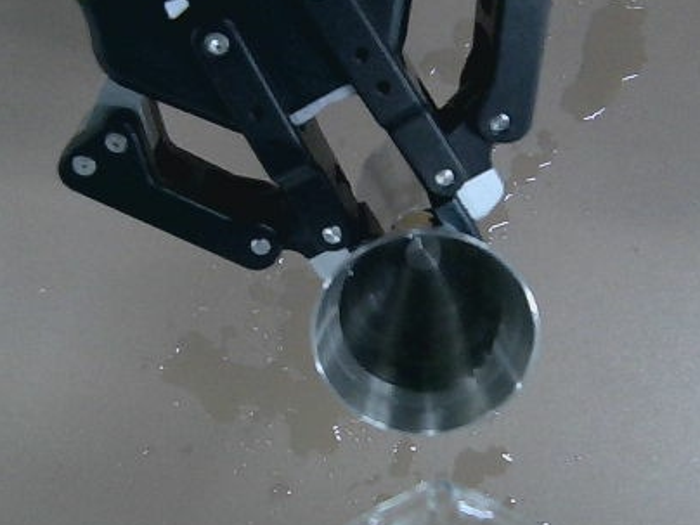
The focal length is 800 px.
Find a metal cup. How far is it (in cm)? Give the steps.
Location: (423, 331)
Edge pixels: (350, 258), (497, 405)
Span in pixels = sqrt((497 - 350)**2 + (405 - 258)**2) = 208 px
Real span ~ 4.8 cm
Distance from the camera = focal length * real span / span in pixels = 800 * 4.8 / 208 = 18.5 cm
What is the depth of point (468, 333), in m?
0.192
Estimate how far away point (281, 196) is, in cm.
22.9
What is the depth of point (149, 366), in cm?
40.3
